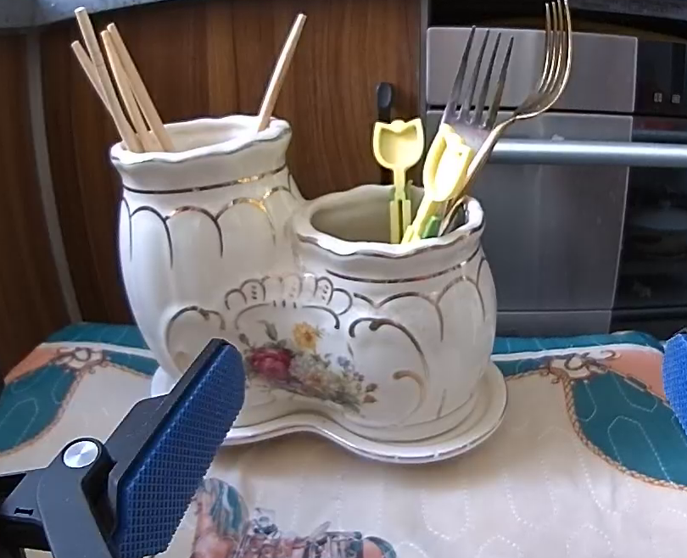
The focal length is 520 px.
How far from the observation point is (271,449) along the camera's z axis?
10.02 inches

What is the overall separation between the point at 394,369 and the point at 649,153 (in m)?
0.338

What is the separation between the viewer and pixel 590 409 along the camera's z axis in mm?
252

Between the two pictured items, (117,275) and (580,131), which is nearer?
(580,131)

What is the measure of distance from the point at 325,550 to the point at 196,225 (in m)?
0.140

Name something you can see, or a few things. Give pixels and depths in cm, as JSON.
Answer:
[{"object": "cloth", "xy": [539, 551], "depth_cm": 18.1}, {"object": "white ceramic two-cup utensil holder", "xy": [303, 297], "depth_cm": 20.8}]

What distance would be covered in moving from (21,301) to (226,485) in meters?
0.473

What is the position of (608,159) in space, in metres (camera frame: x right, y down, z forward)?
(0.227, -0.100, 0.400)

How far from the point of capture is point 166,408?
91mm

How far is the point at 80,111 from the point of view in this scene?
537 mm

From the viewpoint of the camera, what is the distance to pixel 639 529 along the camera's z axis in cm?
17.7

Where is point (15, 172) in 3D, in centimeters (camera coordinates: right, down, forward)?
(-40.2, -10.4, 53.0)

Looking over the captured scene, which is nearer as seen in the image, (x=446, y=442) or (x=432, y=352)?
(x=432, y=352)

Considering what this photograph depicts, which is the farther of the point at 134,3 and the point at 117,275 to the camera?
the point at 117,275

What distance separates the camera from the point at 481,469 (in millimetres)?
229

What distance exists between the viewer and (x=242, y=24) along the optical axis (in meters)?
0.459

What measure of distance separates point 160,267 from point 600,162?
14.50 inches

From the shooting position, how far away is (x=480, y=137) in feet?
0.718
